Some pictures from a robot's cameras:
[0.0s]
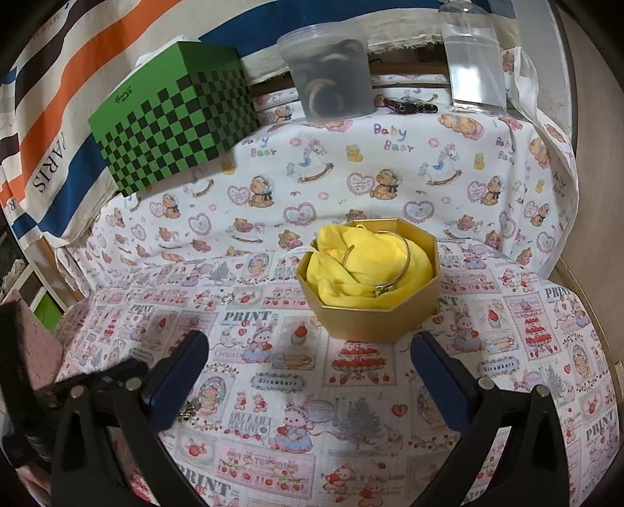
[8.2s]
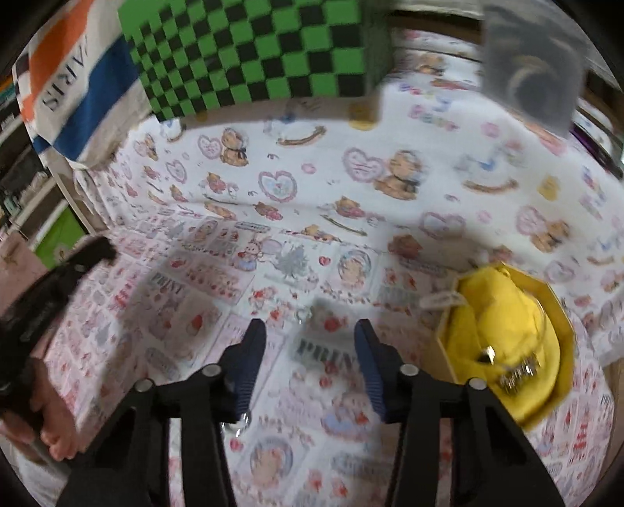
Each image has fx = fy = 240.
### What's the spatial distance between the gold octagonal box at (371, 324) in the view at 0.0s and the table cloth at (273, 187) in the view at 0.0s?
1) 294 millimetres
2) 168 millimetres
2

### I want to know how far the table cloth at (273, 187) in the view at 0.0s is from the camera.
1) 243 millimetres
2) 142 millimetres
1

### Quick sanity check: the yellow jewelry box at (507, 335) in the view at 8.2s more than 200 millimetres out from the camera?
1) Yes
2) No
2

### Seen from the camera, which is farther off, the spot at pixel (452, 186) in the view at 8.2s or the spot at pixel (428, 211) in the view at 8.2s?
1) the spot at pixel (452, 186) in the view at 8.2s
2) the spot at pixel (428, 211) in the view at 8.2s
2

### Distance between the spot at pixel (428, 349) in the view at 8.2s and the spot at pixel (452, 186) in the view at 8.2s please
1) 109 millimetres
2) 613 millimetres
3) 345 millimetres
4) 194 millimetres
1

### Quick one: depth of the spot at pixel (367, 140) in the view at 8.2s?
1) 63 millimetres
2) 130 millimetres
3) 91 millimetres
2

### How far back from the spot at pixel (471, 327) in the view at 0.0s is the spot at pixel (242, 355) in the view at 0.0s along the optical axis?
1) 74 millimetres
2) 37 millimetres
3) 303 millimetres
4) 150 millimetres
2

